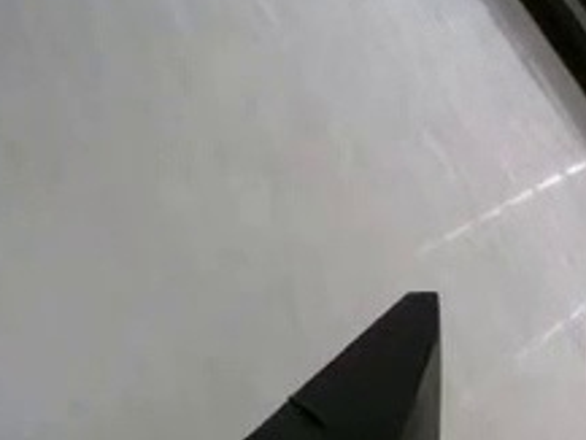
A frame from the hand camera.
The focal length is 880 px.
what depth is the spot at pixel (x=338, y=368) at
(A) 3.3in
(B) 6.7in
(A)
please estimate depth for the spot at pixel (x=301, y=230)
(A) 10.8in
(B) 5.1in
(A)
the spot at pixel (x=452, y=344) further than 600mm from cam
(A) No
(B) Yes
(A)
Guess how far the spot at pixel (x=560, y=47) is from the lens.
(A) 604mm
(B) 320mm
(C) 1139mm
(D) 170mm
(B)
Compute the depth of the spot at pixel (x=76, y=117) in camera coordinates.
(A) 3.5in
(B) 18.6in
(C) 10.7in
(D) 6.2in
(C)
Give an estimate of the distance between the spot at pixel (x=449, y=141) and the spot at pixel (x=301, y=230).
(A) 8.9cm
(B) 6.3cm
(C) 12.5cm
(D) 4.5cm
(B)
